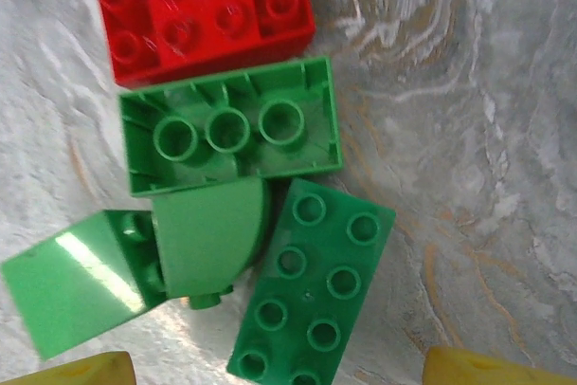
> If the red lego located at [161, 40] and the smaller green brick located at [332, 232] were packed in a box in reverse order from how the photo shows them, which side would the red lego located at [161, 40] be on, right or left?
1) left
2) right
2
> If fog creeps into the image from the top edge, which of the red lego located at [161, 40] or the smaller green brick located at [332, 232] is swallowed first?
1) the red lego
2) the smaller green brick
1
> If you extend the line from the red lego located at [161, 40] through the smaller green brick located at [332, 232] beyond the smaller green brick located at [332, 232], does it keep heading right or left horizontally?
1) left
2) right
2
